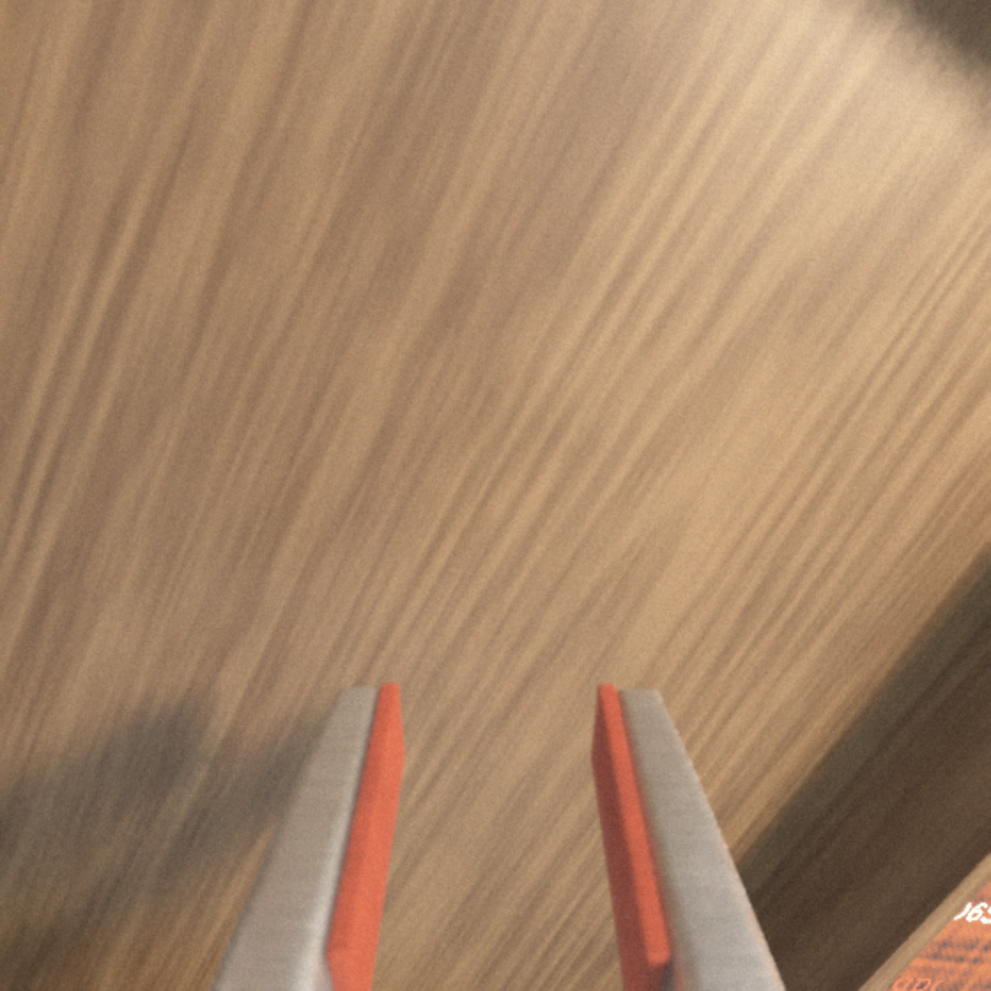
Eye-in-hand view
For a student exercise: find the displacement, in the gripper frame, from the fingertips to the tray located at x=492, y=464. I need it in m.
left: 0.001, up: 0.025 and forward: 0.035
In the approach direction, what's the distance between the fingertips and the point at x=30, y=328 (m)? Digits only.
0.025
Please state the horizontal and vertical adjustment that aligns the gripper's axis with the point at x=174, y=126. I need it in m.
left: 0.044 and up: 0.077
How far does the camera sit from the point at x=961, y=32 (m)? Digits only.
0.106
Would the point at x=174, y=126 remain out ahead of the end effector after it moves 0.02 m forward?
Yes.
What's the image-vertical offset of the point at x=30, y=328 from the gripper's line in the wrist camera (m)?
up: 0.052
